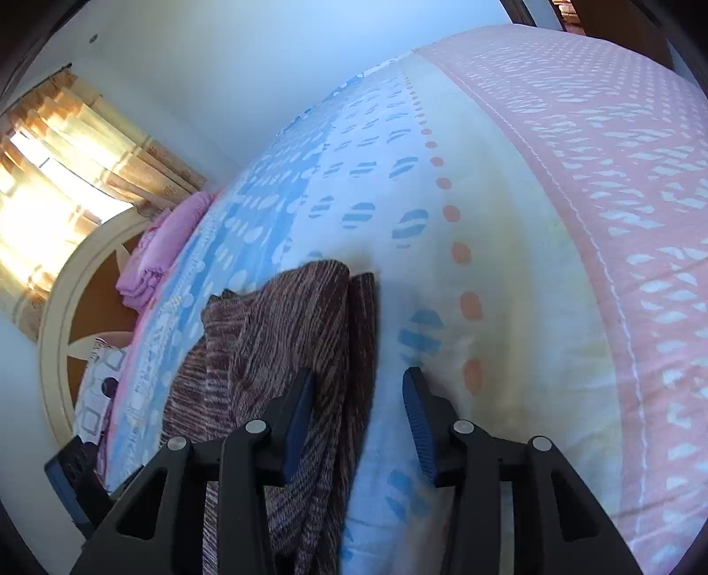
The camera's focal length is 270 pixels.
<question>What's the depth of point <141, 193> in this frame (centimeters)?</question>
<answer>Looks like 110.5 cm.</answer>
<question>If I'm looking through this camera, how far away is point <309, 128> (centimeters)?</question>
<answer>Looks like 56.8 cm.</answer>
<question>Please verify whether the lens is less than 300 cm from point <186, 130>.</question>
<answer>Yes.</answer>
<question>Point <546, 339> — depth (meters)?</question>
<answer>The depth is 0.085 m.</answer>
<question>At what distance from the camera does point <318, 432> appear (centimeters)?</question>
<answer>11.1 cm or so.</answer>
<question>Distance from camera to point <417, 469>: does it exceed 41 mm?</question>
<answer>Yes.</answer>
